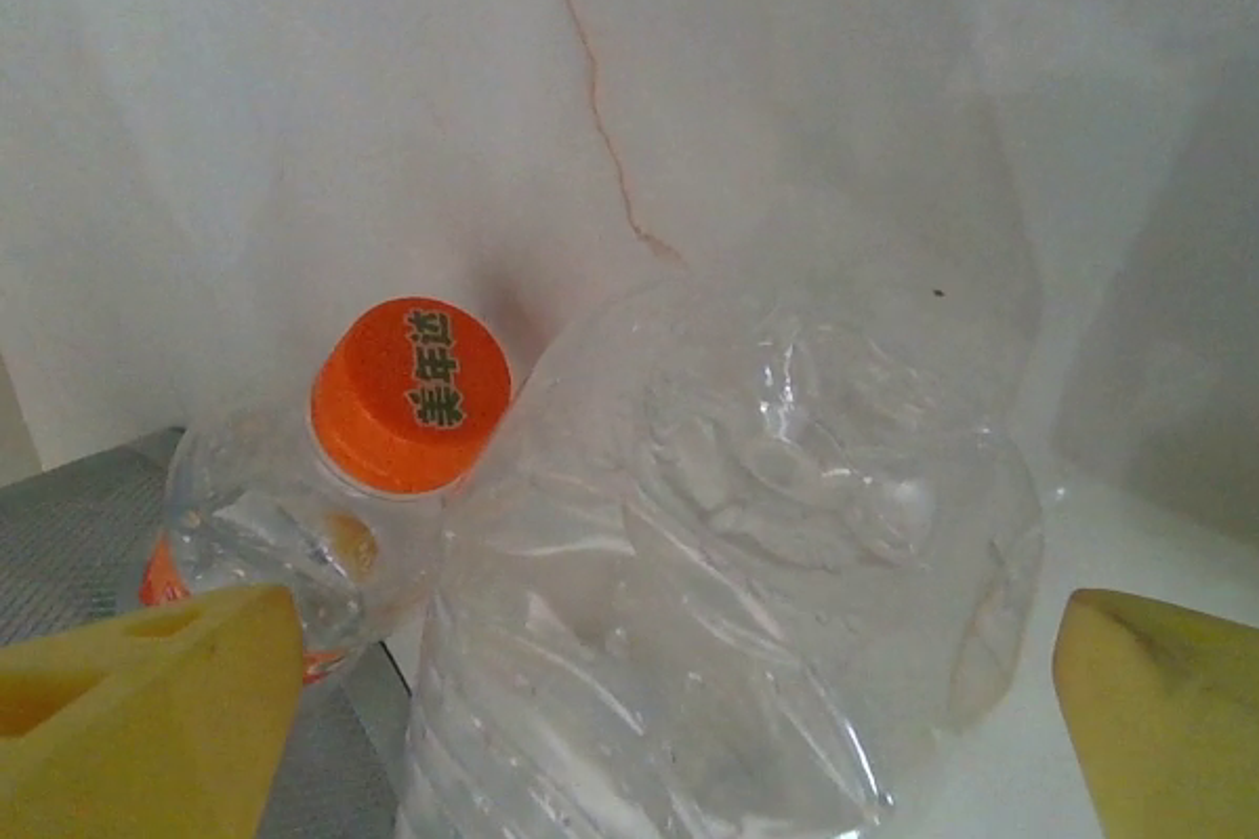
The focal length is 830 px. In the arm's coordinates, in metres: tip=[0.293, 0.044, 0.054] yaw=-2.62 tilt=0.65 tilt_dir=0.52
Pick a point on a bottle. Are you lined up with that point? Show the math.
Bottle: pixel (316, 497)
Spot straight below the gripper: (845, 466)
Gap right in the picture ≈ -0.074 m
Gap up in the picture ≈ -0.014 m
Picture right, in the arm's axes = (cos(yaw), sin(yaw)) = (cos(-2.62), sin(-2.62)) = (-0.867, -0.498)
Picture up, in the arm's axes = (-sin(yaw), cos(yaw)) = (0.498, -0.867)
Move = gap right × picture right + gap up × picture up = -0.074 × (-0.867, -0.498) + (-0.014) × (0.498, -0.867) = (0.057, 0.049) m
New position = tip + move = (0.293, 0.044) + (0.057, 0.049) = (0.350, 0.093) m
Length of the move = √(0.057² + 0.049²) = 0.075 m
Lined up (within 0.02 m)? 0.075 ≥ 0.02, so no
